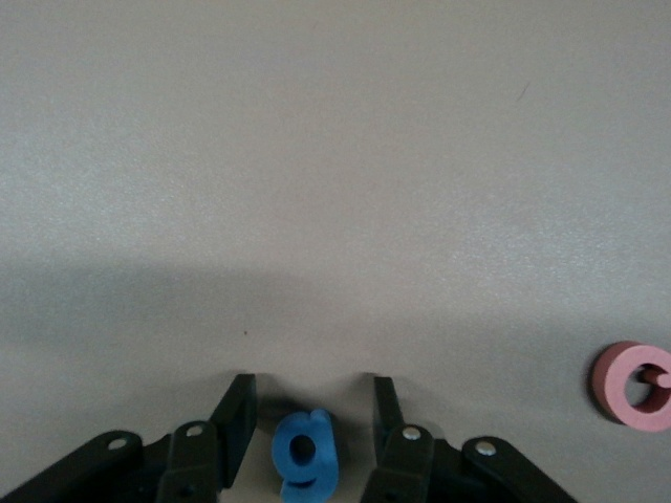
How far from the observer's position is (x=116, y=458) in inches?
4.14

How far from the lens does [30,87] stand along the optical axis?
6.49 inches

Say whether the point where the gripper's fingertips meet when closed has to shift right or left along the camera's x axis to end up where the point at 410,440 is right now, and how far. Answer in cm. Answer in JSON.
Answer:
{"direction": "right", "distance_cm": 3.0}

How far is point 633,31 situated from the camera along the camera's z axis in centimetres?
16.4

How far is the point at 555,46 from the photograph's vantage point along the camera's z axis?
164 millimetres

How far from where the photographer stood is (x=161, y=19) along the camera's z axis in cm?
16.6

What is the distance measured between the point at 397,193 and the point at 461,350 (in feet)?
0.219

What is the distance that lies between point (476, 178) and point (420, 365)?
77 mm

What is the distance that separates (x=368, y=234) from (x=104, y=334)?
11.2 cm

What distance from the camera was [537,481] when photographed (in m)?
0.095

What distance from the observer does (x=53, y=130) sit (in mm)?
164

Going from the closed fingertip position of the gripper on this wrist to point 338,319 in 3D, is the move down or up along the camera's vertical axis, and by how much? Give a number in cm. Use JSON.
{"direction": "up", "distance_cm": 3.7}

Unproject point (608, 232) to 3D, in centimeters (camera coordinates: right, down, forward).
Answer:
(10.7, -1.0, 16.0)

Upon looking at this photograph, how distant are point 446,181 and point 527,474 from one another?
0.105 meters

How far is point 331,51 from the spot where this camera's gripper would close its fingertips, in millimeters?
146

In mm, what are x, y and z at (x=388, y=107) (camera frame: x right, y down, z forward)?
(20, -60, 163)

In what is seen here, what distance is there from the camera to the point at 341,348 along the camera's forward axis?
15.9 centimetres

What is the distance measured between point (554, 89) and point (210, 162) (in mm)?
142

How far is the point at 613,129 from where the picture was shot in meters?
0.162

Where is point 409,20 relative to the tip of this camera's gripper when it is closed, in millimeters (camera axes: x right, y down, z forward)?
(39, -159, 1)

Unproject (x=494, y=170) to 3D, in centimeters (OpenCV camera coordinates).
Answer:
(6.2, -3.4, 16.2)

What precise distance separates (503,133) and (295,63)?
0.089m
